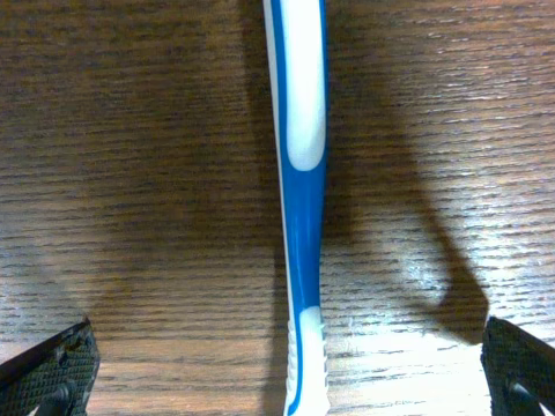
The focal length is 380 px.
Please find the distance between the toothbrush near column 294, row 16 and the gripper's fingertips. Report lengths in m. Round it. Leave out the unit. 0.07
